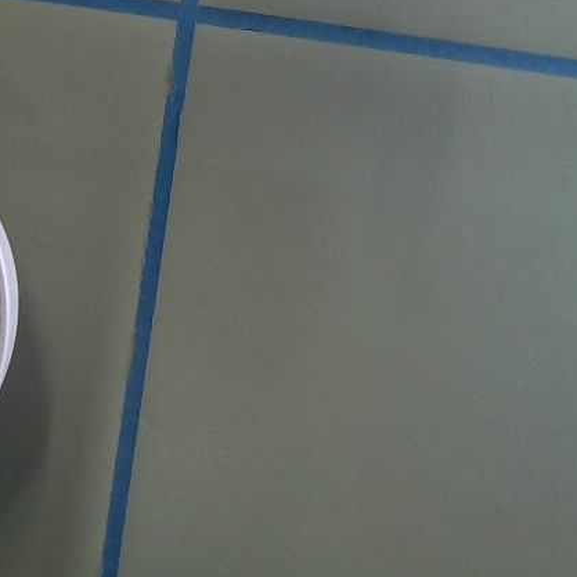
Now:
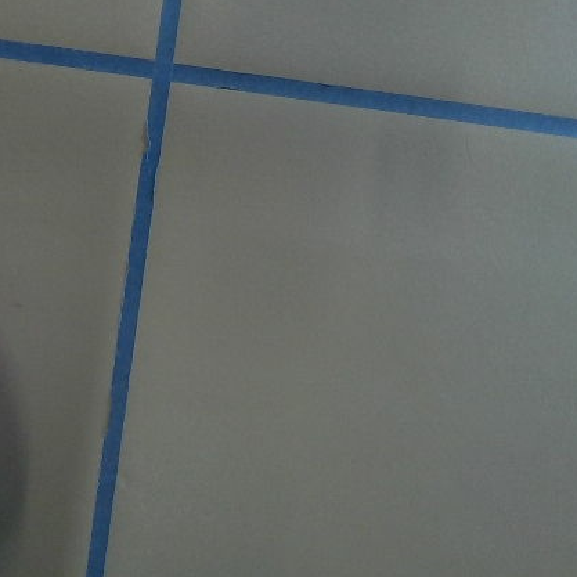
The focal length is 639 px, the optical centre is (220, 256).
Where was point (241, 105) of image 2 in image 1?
[265, 48]
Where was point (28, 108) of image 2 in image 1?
[54, 50]
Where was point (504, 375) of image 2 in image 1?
[525, 318]
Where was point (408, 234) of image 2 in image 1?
[431, 176]
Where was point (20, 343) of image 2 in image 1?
[44, 284]
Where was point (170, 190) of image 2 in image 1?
[195, 132]
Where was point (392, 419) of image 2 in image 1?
[414, 362]
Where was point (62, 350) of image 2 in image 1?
[87, 291]
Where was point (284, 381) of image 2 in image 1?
[306, 323]
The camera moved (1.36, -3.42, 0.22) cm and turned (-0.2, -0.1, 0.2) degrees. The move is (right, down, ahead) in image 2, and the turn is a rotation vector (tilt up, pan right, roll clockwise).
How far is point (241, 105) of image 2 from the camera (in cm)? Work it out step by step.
In image 1: (265, 48)
Lens distortion: small
With the camera's turn undone = (265, 48) rotated by (0.2, 0.1, -0.2) degrees = (265, 45)
Shift in y = 45 - 105 = -60 px
Pixels from centre = 45 - 256 = -211 px
Depth = (focal length * move down - pixels from centre * move ahead) / shift = (639 * (-3.42) - (-211) * 0.22) / (-60) = (-2185.38 - (-46.42)) / (-60) = -2138.96 / (-60) = 35.6 cm
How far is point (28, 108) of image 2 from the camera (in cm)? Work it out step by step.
In image 1: (54, 50)
Lens distortion: small
With the camera's turn undone = (54, 50) rotated by (0.2, 0.1, -0.2) degrees = (54, 48)
Shift in y = 48 - 108 = -60 px
Pixels from centre = 48 - 256 = -208 px
Depth = (focal length * move down - pixels from centre * move ahead) / shift = (639 * (-3.42) - (-208) * 0.22) / (-60) = (-2185.38 - (-45.76)) / (-60) = -2139.62 / (-60) = 35.7 cm
